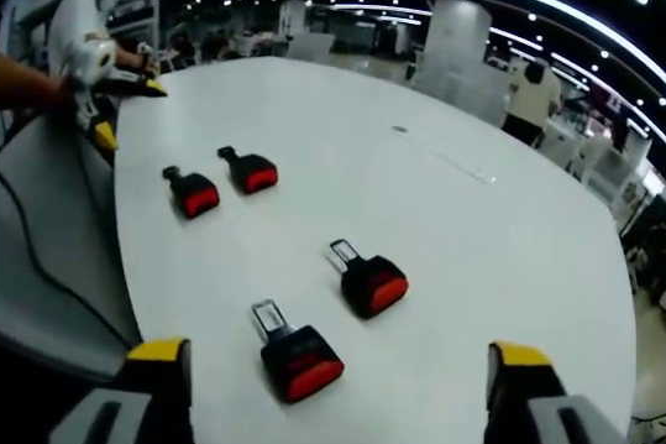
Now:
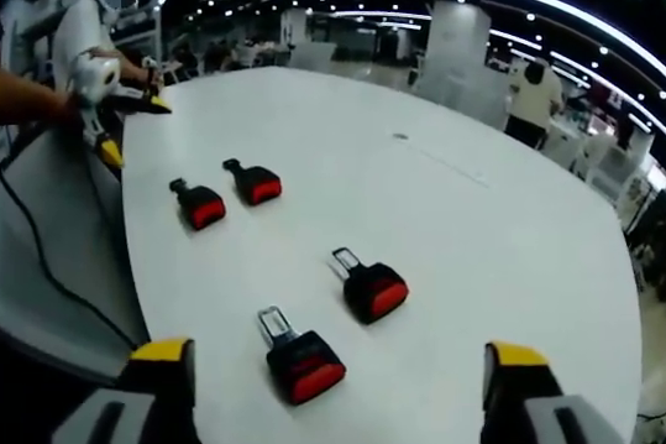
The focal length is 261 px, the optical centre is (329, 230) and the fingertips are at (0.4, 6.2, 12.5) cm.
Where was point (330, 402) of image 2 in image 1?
[327, 400]
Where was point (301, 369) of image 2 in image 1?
[297, 366]
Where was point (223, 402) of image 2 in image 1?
[215, 398]
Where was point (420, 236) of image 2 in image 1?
[419, 229]
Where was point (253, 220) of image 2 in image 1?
[248, 209]
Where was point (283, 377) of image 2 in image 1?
[278, 374]
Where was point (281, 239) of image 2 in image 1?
[276, 229]
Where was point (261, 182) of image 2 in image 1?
[257, 170]
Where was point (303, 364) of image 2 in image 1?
[299, 360]
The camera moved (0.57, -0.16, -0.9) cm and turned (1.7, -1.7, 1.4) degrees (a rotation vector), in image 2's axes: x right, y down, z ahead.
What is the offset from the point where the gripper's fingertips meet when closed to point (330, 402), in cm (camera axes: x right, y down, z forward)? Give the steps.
In image 1: (327, 400)
Lens distortion: too large to triangulate
Depth ≈ 17.4 cm
Right of the camera ≈ 0.1 cm
Down from the camera ≈ 13.6 cm
From the fingertips = (right, down, depth) − fingertips = (0.1, 13.6, 17.4) − (0.4, 6.2, 12.5) = (-0.3, 7.4, 4.9) cm
Would closing now pinch that exact spot? no
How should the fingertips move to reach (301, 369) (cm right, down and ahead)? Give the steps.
In image 1: (297, 366)
Lens distortion: too large to triangulate
Depth ≈ 16.8 cm
Right of the camera ≈ -2.0 cm
Down from the camera ≈ 10.0 cm
From the fingertips = (right, down, depth) − fingertips = (-2.0, 10.0, 16.8) − (0.4, 6.2, 12.5) = (-2.4, 3.8, 4.3) cm
Would closing now pinch that exact spot? no
